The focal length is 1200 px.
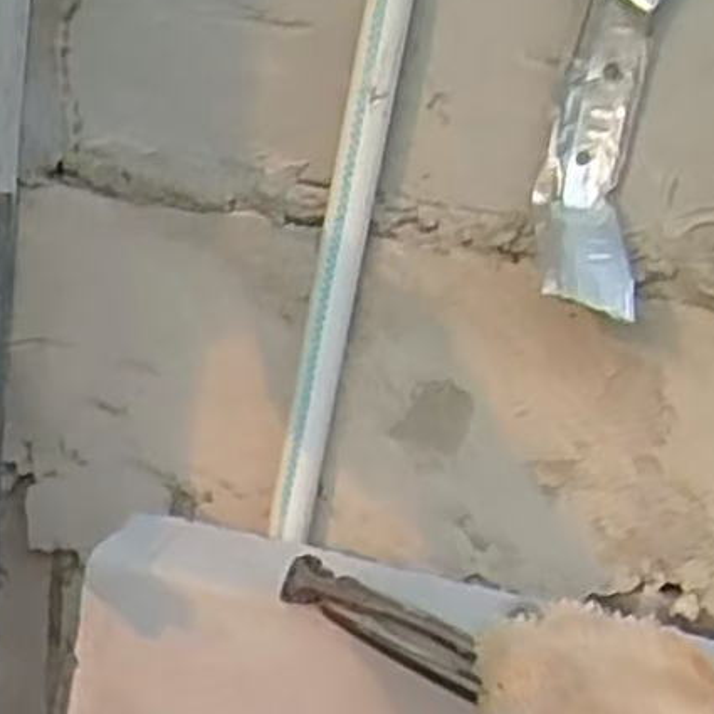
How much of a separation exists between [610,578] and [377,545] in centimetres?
12.0

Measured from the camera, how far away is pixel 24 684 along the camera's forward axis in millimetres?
687

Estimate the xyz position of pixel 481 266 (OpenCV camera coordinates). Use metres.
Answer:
(0.060, -0.044, 0.584)

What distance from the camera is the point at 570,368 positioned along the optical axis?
58.4 cm

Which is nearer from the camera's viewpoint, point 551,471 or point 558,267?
point 558,267

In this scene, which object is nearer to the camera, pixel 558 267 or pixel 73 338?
pixel 558 267

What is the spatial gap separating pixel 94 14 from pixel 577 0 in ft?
0.78

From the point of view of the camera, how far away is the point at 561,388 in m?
0.59

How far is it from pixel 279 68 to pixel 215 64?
0.03 m

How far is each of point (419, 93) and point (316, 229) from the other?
8.2 centimetres

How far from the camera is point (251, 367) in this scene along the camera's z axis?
0.62 m

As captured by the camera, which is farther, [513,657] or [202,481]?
[202,481]

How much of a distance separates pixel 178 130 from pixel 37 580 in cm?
26.4

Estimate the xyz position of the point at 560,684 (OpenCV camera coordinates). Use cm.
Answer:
(7.5, 12.0, 43.2)

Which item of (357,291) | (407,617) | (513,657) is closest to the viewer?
(513,657)

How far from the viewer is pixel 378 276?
1.961 ft

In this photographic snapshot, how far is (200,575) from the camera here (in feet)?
1.76

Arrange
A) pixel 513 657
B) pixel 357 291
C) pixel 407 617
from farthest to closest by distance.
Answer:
pixel 357 291, pixel 407 617, pixel 513 657

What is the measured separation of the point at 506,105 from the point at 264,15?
128 millimetres

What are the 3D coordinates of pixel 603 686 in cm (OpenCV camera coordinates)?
(9.0, 12.0, 42.9)

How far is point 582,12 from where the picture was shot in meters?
0.55

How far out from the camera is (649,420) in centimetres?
58.0

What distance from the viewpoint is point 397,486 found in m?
0.61
